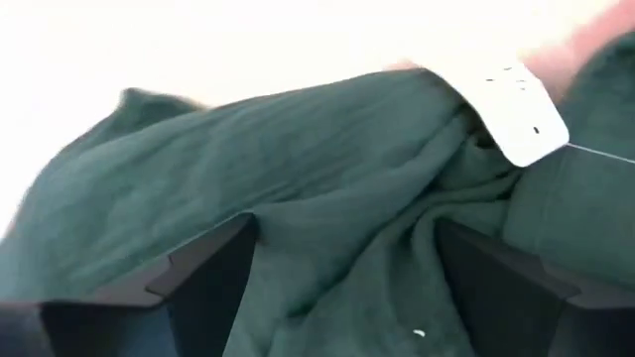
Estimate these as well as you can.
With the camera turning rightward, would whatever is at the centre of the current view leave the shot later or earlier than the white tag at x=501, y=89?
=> Earlier
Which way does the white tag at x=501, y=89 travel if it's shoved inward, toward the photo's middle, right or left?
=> Left
